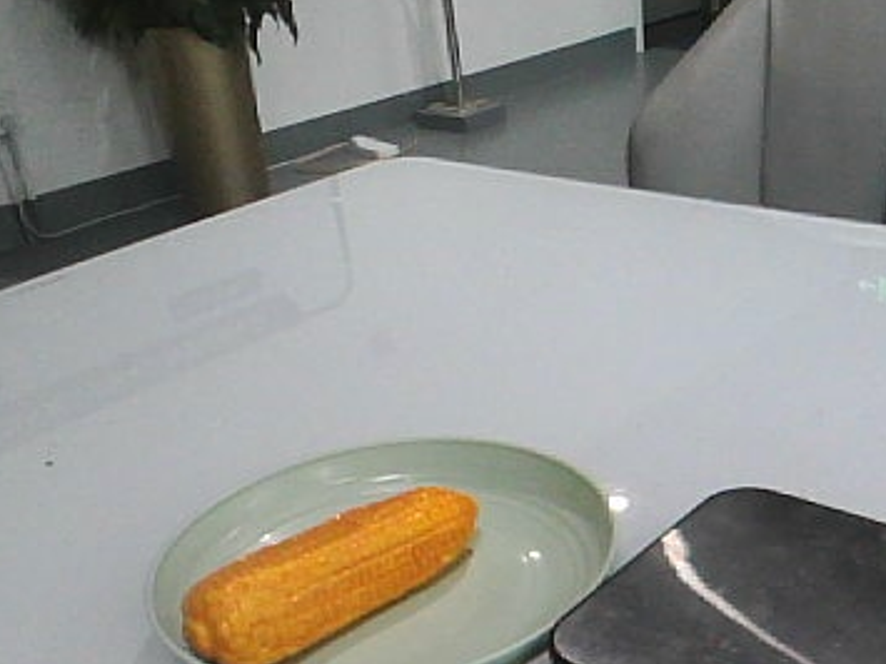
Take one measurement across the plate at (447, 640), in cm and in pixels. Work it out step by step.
Real span ~ 19.2 cm
Edge pixels: (158, 633), (613, 519)
Span in the image = sqrt((613 - 158)**2 + (633 - 519)**2) = 469 px
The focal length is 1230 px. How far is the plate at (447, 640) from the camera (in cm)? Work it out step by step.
Depth = focal length * real span / span in the image = 1230 * 19.2 / 469 = 50.4 cm
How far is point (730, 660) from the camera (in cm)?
42.8
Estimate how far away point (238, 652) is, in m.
0.472
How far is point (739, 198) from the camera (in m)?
1.254
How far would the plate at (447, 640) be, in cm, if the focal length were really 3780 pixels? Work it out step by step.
Depth = focal length * real span / span in the image = 3780 * 19.2 / 469 = 154.7 cm
